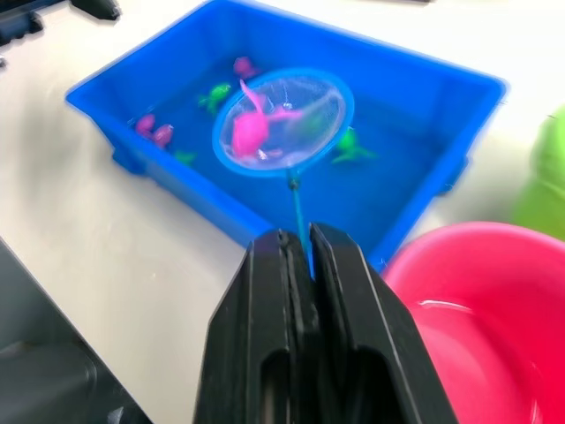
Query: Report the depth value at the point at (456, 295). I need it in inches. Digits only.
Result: 8.2
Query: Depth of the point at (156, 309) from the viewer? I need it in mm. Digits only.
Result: 260
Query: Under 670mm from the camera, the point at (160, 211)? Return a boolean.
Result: True
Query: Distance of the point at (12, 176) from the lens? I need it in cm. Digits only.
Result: 37.3
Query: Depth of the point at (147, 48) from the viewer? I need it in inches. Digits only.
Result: 12.9
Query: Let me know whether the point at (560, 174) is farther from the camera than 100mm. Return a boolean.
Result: True
